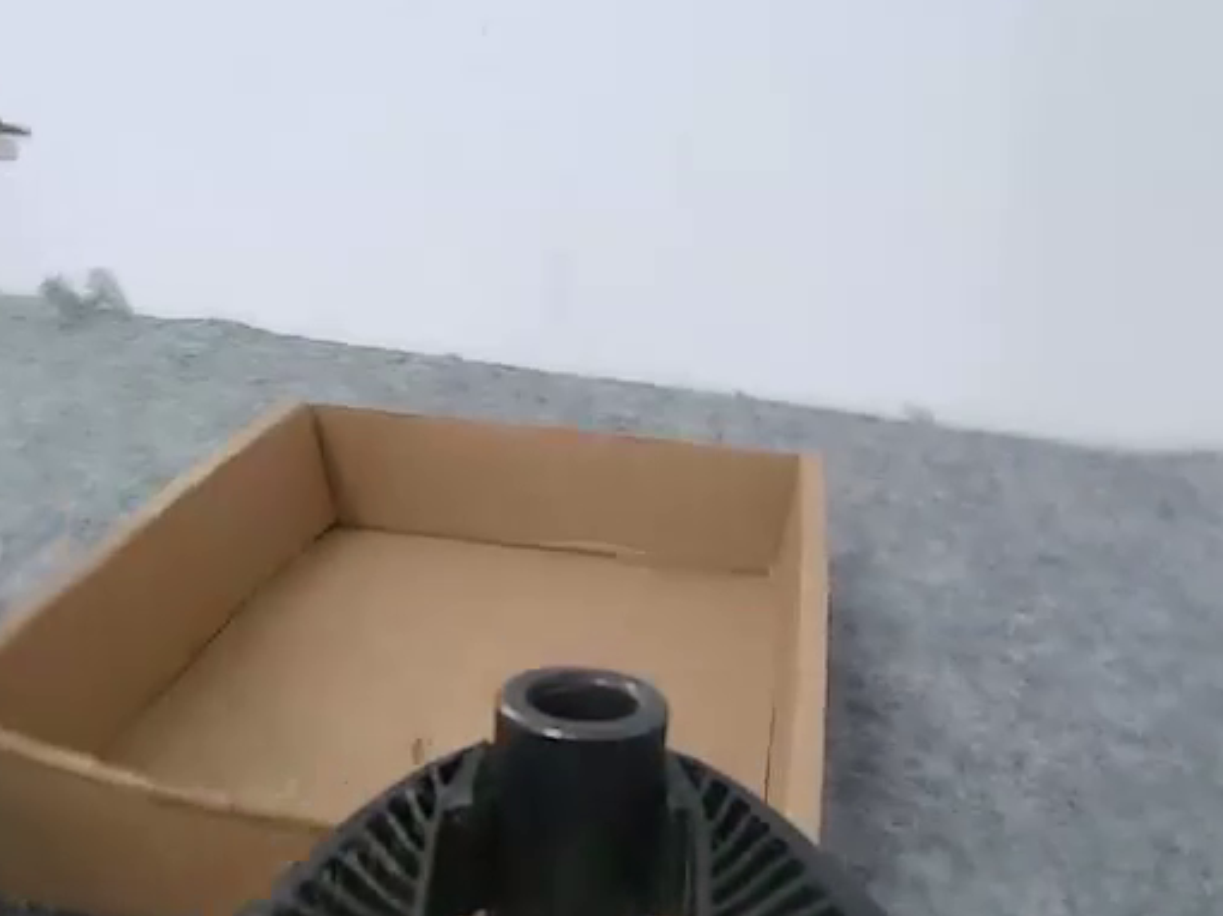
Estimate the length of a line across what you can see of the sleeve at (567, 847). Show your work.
Real size ≈ 1.9 cm
Opposite edges: (488, 847), (663, 847)
Size in the image = 663 - 488 = 175 px
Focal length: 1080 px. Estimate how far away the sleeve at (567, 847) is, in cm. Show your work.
Distance = focal length · real size / size in the image = 1080 · 1.9 / 175 = 11.7 cm
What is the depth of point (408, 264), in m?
0.45
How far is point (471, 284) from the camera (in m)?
0.45
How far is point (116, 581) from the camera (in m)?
0.24
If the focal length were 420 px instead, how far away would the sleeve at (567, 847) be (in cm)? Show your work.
Distance = focal length · real size / size in the image = 420 · 1.9 / 175 = 4.6 cm
